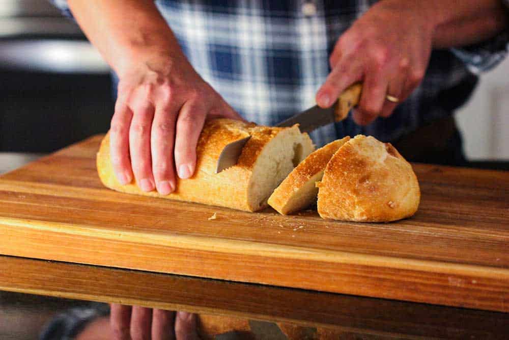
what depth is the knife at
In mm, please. Roughly 1105 millimeters.
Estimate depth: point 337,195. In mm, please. Roughly 969 millimeters.
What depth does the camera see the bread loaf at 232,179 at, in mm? Roughly 1021 millimeters.
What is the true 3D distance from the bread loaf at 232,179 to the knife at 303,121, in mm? Roughly 131 millimeters.
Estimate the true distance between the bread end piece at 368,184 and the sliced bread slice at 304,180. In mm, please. Roughly 65 millimeters.
